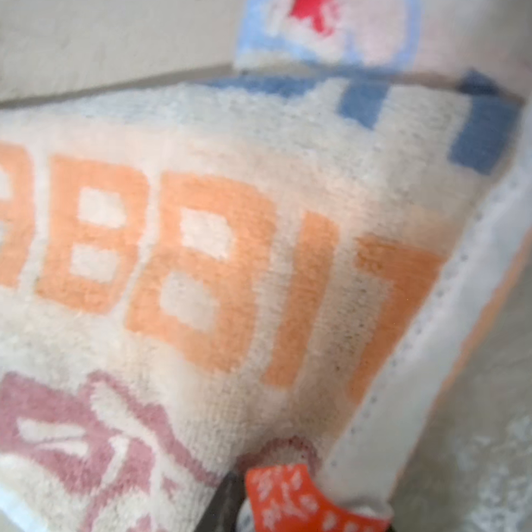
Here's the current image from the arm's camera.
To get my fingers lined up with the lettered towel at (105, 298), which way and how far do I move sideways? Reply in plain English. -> Close to 2.2 in to the left.
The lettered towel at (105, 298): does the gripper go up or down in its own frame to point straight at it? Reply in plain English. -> It's up.
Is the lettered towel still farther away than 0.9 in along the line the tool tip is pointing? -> yes
